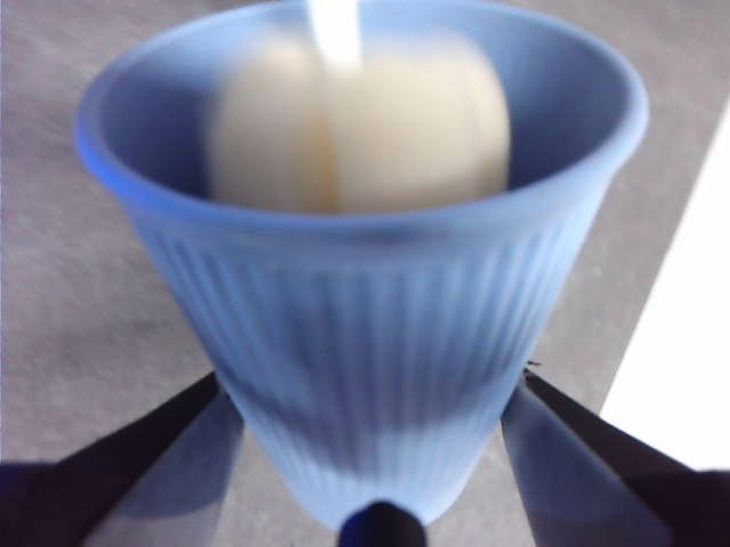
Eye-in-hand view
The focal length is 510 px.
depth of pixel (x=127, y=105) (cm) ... 8
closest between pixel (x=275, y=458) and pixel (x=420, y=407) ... pixel (x=420, y=407)
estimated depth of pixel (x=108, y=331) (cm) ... 20
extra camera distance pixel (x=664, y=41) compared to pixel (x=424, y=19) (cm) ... 30
